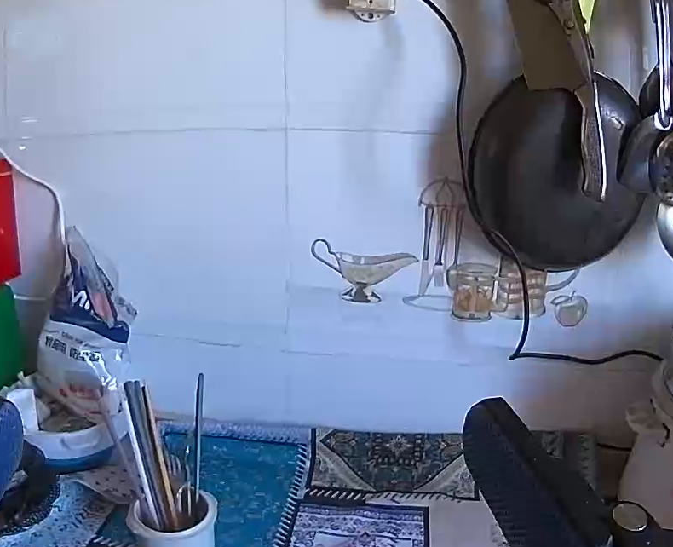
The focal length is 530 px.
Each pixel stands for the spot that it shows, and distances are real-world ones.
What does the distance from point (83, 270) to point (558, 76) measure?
1.959 ft

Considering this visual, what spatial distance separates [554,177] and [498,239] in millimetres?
100

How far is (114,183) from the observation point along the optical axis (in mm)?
665

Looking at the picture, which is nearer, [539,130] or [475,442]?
[475,442]

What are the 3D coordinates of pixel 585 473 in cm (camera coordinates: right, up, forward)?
(35.9, -27.5, 64.2)

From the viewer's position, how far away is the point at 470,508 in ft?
2.123

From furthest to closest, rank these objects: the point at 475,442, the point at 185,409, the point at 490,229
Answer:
the point at 185,409
the point at 490,229
the point at 475,442

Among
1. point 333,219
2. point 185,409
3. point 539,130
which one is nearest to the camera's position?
point 539,130

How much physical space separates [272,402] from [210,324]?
143mm

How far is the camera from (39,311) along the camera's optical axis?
722 mm

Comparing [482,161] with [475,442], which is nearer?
[475,442]

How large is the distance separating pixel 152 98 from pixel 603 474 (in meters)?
0.808

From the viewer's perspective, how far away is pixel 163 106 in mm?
628

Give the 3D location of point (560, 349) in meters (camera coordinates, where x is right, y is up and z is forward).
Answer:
(0.308, -0.103, 0.665)

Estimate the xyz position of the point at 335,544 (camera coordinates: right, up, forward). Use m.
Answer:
(0.010, -0.329, 0.582)

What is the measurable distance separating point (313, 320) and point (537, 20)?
18.14 inches

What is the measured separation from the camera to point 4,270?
675 millimetres

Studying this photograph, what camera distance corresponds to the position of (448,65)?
22.87 inches

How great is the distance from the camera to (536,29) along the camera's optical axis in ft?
1.615

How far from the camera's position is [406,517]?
2.077 feet

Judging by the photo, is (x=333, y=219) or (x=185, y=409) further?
(x=185, y=409)

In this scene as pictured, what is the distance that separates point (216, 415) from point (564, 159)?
584 millimetres

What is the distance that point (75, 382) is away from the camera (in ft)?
2.046
